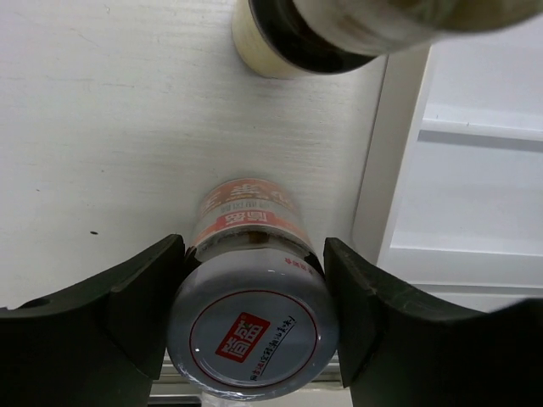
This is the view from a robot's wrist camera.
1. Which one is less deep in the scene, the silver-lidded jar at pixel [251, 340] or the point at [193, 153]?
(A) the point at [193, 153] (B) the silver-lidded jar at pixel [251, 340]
B
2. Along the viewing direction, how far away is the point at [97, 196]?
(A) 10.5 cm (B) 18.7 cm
B
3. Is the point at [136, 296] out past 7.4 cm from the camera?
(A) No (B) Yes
B
